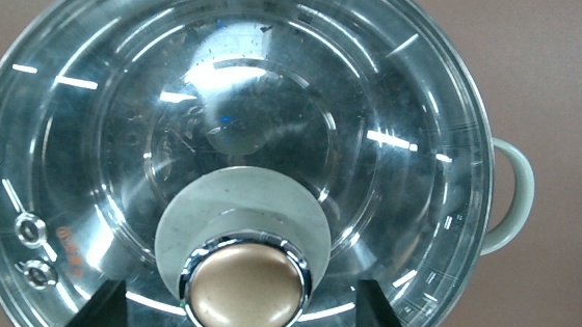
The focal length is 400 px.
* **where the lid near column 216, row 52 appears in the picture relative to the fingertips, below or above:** above
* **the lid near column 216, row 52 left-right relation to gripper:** left
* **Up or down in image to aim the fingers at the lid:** up
